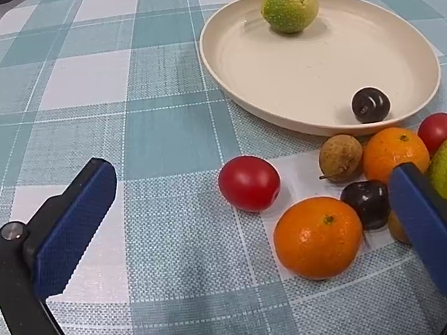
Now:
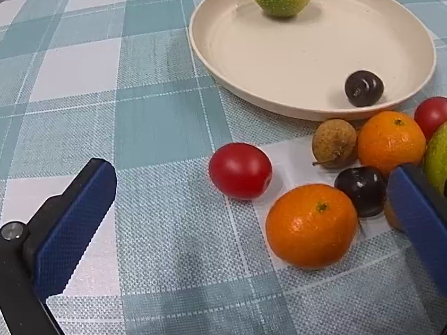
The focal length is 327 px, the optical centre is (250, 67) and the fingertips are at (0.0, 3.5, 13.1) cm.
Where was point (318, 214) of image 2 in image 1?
[325, 226]
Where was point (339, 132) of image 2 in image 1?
[346, 147]
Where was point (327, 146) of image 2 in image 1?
[334, 160]
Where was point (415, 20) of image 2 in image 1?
[420, 37]
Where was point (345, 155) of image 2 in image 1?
[351, 169]
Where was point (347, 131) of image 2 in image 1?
[353, 146]
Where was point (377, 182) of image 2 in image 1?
[382, 195]
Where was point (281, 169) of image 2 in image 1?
[289, 182]
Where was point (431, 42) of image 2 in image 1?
[435, 58]
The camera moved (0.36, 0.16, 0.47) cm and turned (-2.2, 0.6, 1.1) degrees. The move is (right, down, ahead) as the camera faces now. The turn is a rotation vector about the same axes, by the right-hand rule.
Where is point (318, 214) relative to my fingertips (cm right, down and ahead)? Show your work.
In image 1: (325, 226)
Lens distortion: too large to triangulate
Depth ≈ 12.2 cm
Right of the camera ≈ 2.8 cm
Down from the camera ≈ 6.0 cm
From the fingertips = (right, down, depth) - fingertips = (2.8, 6.0, 12.2) - (0.0, 3.5, 13.1) = (2.8, 2.5, -0.9) cm
Between the fingers? no
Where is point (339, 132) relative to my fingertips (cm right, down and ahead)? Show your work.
In image 1: (346, 147)
Lens distortion: small
Without the rotation = (346, 147) rotated by (2.2, -0.6, -1.1) degrees = (343, 132)
Parallax in x = 343 - 339 = 4 px, too small to triangulate
Depth ≈ 16.7 cm
Right of the camera ≈ 4.7 cm
Down from the camera ≈ 3.5 cm
From the fingertips = (right, down, depth) - fingertips = (4.7, 3.5, 16.7) - (0.0, 3.5, 13.1) = (4.7, 0.0, 3.6) cm
Between the fingers? no
